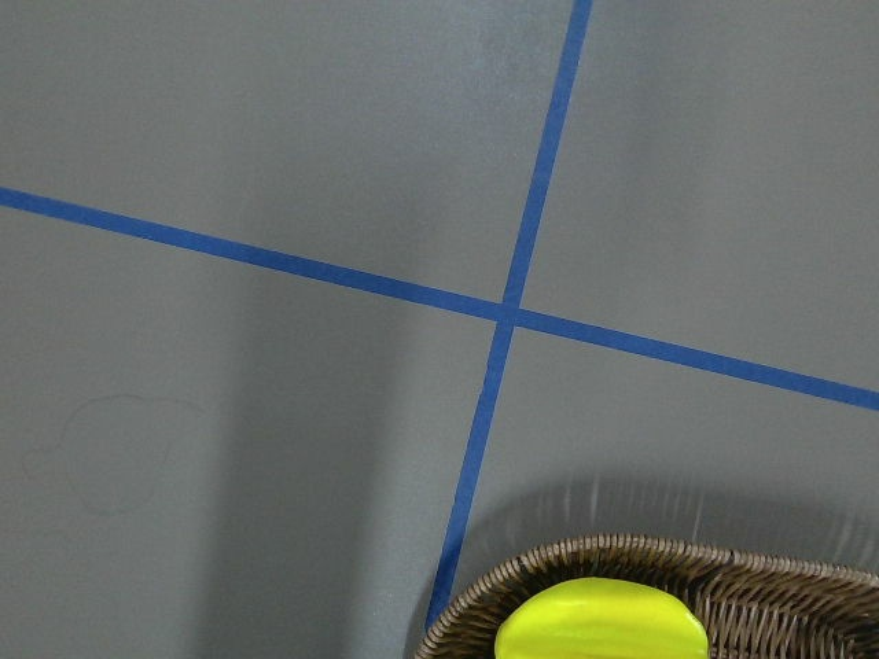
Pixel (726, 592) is 2.1 centimetres above the table.
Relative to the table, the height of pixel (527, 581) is 2.6 centimetres.
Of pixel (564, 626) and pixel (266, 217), pixel (564, 626) is higher.
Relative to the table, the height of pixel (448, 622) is 2.7 centimetres.
